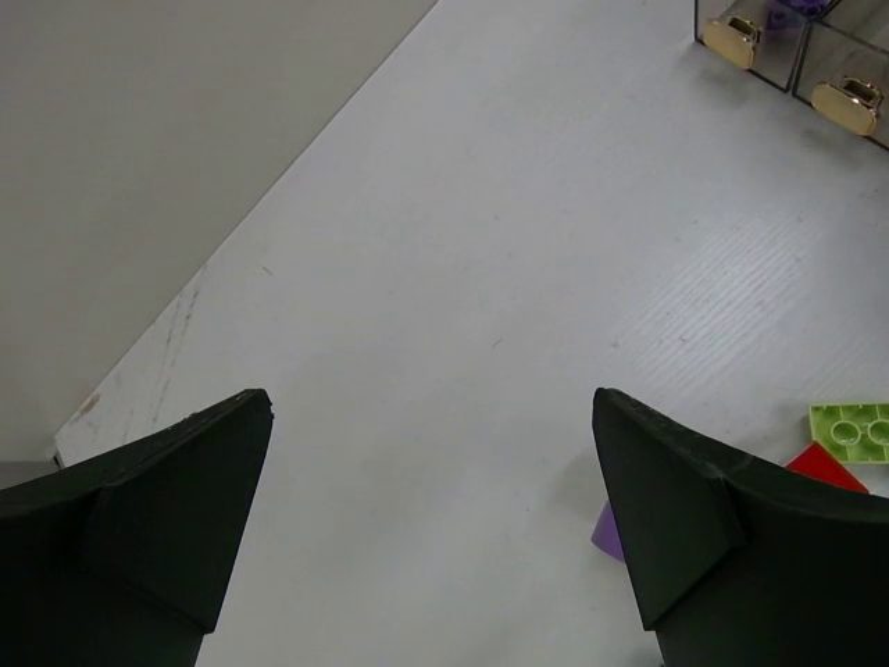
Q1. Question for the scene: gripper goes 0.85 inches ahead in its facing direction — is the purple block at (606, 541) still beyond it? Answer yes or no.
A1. No.

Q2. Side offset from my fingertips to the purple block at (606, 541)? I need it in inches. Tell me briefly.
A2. It's 3.3 inches right.

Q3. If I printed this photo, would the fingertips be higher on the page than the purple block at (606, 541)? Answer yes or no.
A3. Yes.

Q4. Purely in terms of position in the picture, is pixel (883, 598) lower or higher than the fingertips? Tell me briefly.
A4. In the picture, pixel (883, 598) appears lower than the fingertips.

